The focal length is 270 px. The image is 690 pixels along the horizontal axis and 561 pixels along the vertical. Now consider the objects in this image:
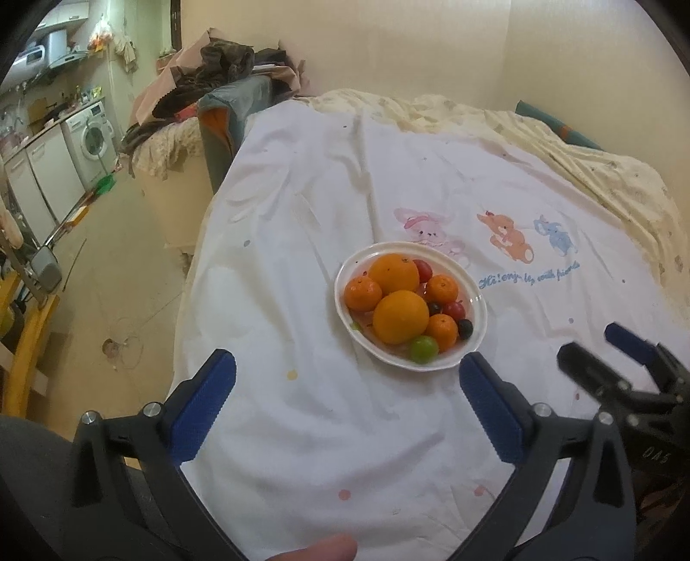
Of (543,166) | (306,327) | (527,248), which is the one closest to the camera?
(306,327)

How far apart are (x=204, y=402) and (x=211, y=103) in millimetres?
472

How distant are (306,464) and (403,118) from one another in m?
1.033

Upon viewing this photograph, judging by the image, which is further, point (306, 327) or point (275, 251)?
point (275, 251)

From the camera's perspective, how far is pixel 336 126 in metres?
0.680

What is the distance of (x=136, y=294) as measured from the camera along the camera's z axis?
86.2 centimetres

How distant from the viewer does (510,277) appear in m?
0.352

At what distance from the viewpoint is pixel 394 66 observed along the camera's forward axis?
4.003 ft

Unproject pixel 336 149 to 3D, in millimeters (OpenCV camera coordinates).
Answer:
(-24, -306, 587)

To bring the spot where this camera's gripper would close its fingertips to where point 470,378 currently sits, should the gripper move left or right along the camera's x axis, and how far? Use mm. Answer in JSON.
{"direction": "right", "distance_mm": 49}

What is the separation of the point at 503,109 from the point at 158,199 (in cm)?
208.4

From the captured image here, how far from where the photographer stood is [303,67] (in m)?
1.098

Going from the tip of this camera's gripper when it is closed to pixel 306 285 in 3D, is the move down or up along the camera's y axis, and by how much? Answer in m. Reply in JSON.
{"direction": "up", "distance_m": 0.024}

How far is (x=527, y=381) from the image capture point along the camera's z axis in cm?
25.2

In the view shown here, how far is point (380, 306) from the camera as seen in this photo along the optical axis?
278 mm

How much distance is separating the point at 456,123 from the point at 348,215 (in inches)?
34.36

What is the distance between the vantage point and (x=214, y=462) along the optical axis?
16.6 centimetres

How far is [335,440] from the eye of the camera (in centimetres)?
20.5

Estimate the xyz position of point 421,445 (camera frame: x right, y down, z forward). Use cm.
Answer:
(7.2, 16.1, 21.0)

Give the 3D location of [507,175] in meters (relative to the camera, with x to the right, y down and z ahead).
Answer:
(0.463, -0.292, 0.622)

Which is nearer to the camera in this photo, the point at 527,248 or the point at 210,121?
the point at 210,121

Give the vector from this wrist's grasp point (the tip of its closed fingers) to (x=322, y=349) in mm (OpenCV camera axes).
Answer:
(-25, 40, 139)

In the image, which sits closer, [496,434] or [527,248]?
[496,434]

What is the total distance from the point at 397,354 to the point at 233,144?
17.89 inches

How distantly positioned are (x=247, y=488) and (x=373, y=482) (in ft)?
0.351

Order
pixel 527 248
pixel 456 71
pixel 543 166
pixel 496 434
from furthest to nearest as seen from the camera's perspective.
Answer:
pixel 456 71 → pixel 543 166 → pixel 527 248 → pixel 496 434

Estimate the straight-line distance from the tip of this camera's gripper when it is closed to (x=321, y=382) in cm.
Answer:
13.4
